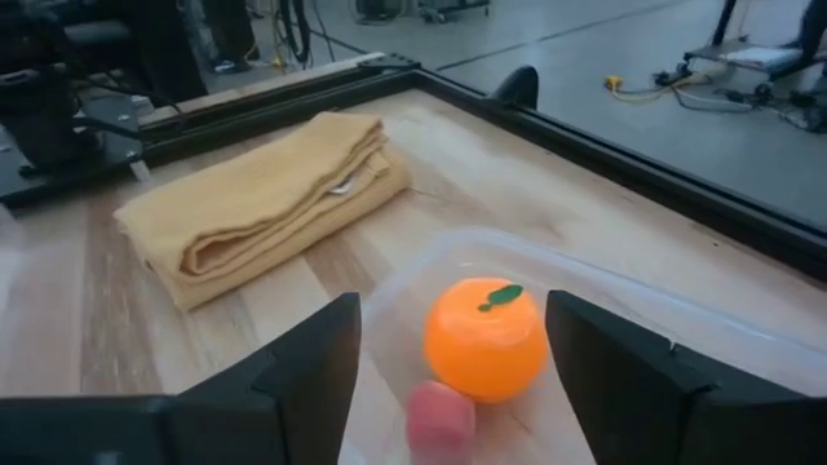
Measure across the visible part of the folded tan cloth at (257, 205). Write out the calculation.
Real size: about 18.0 cm
Edges: (143, 264), (385, 140)
Size in the image = sqrt((385 - 143)^2 + (264 - 140)^2) = 272 px
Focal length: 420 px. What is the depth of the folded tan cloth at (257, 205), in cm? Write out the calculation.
Distance from the camera = focal length * real size / size in the image = 420 * 18.0 / 272 = 27.8 cm
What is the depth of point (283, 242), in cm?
27.1
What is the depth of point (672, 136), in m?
2.09
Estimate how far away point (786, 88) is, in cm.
233.6
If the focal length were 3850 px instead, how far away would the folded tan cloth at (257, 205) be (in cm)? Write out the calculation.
Distance from the camera = focal length * real size / size in the image = 3850 * 18.0 / 272 = 254.8 cm
